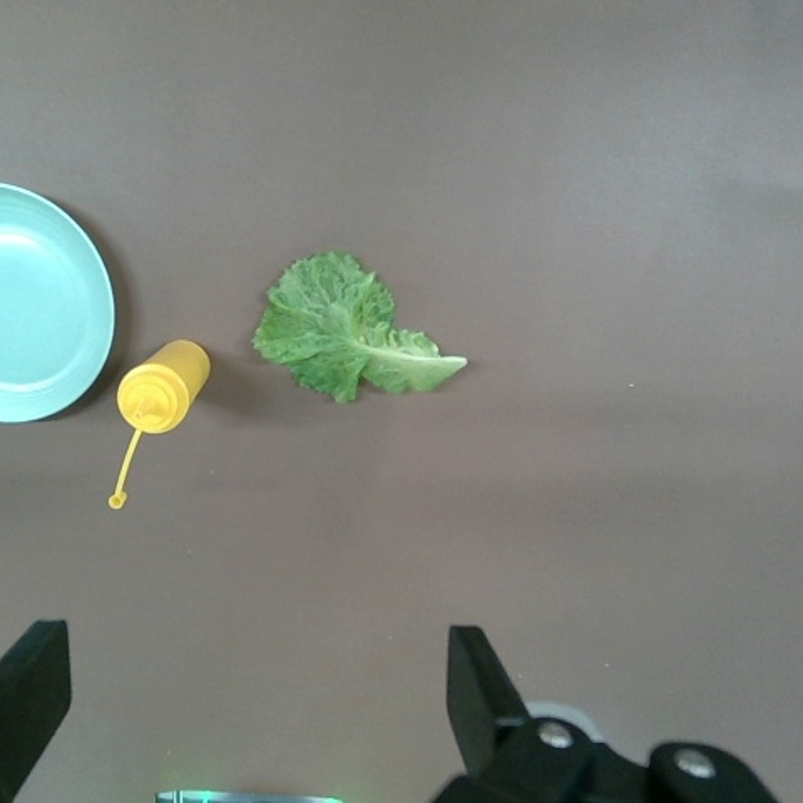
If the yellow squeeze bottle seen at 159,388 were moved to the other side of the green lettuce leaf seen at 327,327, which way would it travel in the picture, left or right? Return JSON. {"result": "right"}
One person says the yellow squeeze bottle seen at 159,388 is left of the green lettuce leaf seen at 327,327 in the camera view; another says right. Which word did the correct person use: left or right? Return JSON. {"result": "left"}
